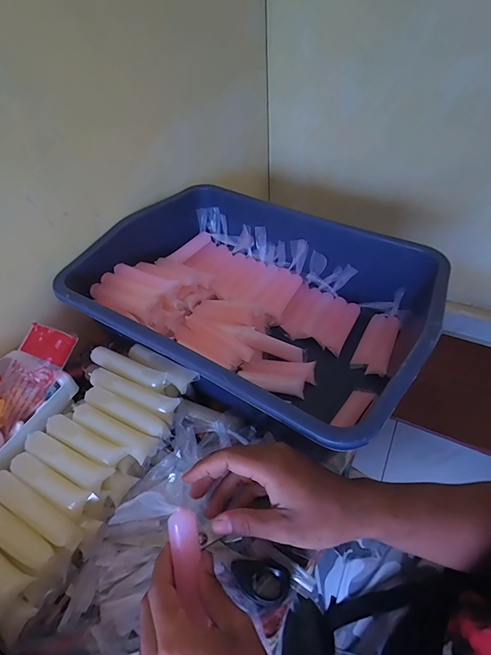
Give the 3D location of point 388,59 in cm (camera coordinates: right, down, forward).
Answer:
(19.6, -36.6, 49.3)

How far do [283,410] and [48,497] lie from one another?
0.260m

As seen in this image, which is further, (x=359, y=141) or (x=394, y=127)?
(x=359, y=141)

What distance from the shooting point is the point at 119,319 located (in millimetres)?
462

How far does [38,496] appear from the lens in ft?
1.228

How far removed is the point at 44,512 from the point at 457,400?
0.970 m

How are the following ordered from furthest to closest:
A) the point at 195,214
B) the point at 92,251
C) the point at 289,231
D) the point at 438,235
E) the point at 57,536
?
the point at 438,235 > the point at 195,214 > the point at 289,231 > the point at 92,251 > the point at 57,536

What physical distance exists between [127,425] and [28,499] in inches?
4.65

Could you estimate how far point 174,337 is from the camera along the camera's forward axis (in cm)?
57.6

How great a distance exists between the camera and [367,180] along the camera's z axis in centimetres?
87.0

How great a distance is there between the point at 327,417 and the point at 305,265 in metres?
0.269

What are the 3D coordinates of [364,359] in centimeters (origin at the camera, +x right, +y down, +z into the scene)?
(18.4, 4.9, 55.9)

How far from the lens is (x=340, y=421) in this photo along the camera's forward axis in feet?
1.647

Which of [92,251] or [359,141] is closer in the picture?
[92,251]

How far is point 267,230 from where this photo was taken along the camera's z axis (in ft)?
2.134

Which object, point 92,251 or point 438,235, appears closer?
point 92,251

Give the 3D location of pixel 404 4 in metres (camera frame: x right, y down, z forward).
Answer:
(0.166, -0.337, 0.377)

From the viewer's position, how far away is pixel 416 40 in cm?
41.2

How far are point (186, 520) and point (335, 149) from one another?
0.820 m

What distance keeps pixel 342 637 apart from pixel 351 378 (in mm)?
325

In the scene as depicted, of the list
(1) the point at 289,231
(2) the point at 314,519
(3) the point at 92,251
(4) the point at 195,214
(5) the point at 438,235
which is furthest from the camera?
(5) the point at 438,235

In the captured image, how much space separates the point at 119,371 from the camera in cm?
48.2

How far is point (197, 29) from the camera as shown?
33.44 inches
